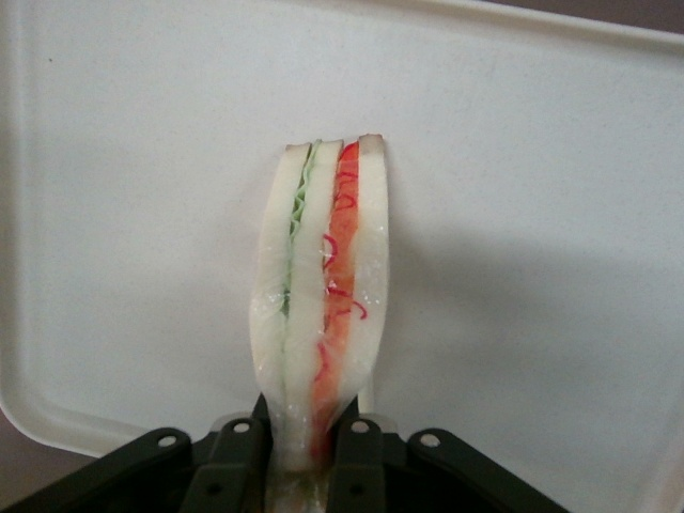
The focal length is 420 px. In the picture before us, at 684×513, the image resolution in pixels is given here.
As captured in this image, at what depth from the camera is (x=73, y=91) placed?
0.664 feet

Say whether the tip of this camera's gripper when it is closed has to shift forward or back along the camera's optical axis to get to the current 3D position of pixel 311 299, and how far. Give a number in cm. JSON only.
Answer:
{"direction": "back", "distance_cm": 2.5}

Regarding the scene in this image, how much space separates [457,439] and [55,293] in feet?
0.757

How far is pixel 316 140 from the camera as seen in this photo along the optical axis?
0.635ft

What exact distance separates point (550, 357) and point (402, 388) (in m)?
0.077

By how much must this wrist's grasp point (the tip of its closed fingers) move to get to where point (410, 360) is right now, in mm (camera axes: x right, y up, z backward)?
(46, 1, -52)

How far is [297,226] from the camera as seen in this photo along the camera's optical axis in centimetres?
15.3

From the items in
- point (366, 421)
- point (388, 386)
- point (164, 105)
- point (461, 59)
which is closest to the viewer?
point (366, 421)

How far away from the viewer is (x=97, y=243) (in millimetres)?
221

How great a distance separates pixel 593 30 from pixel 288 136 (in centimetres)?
13.7

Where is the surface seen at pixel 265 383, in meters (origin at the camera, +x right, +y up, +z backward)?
(-0.025, -0.038, -0.130)

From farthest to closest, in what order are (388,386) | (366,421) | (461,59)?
1. (388,386)
2. (461,59)
3. (366,421)

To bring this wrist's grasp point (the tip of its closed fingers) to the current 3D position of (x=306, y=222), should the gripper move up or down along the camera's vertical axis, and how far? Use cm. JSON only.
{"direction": "up", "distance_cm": 6.7}

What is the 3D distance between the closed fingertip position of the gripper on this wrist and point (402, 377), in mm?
70

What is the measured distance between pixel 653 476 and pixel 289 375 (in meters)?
0.214

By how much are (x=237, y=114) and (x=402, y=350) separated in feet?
0.466

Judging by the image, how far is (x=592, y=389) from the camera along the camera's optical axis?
0.209 metres

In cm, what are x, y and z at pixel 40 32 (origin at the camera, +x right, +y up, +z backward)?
(-14.5, 10.9, -19.7)

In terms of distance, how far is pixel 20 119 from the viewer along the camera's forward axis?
20.8 centimetres

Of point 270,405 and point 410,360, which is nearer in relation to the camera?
point 270,405

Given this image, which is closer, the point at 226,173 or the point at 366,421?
the point at 366,421

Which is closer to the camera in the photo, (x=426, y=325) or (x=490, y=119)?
(x=490, y=119)

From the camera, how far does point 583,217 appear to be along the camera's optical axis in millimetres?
189

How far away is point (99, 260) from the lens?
224mm

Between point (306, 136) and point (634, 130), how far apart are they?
144mm

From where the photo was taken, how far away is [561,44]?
6.81 inches

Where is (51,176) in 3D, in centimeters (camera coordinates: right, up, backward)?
(-15.3, 4.4, -21.5)
